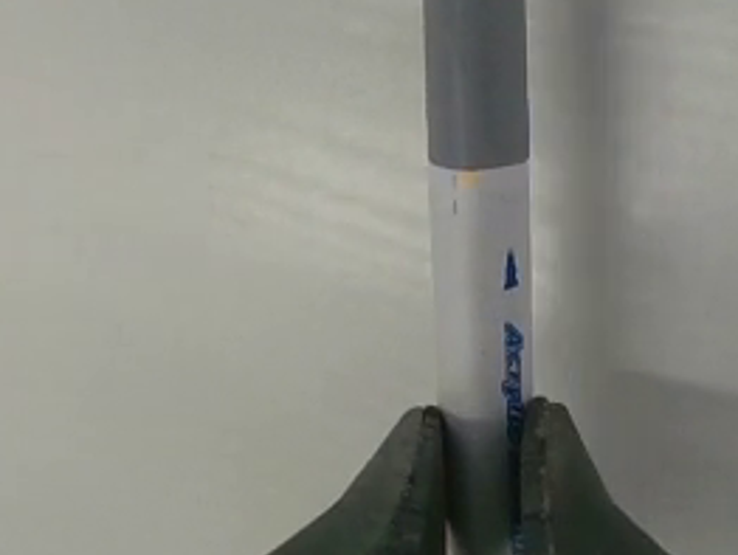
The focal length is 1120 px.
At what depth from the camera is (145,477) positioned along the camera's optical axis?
0.203 meters

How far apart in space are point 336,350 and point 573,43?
62mm

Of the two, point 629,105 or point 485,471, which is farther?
point 629,105

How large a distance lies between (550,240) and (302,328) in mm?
45

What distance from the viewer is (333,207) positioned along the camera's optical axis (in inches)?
6.69

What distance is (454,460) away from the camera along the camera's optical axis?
0.390ft

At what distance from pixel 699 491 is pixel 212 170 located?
0.089 m

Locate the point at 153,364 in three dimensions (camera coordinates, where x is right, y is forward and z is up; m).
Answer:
(-0.036, 0.195, -0.015)

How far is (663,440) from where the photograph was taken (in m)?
0.155

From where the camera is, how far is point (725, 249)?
143mm

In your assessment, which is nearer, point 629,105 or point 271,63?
point 629,105

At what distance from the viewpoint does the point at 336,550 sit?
0.095 meters

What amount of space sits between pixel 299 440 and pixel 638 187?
7.2 centimetres

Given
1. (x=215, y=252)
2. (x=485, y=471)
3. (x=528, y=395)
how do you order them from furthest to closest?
(x=215, y=252) > (x=528, y=395) > (x=485, y=471)

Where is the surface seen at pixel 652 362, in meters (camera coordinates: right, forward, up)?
(0.040, 0.152, -0.012)

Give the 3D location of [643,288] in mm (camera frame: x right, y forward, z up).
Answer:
(38, 150, -2)

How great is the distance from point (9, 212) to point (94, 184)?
20 millimetres

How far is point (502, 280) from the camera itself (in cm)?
13.1

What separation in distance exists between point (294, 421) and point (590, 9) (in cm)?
8.2

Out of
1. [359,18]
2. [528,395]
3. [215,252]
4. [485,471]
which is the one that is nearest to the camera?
[485,471]

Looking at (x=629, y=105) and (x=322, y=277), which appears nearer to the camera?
(x=629, y=105)

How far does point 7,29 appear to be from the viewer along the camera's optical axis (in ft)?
0.622

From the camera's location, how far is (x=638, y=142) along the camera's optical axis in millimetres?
145
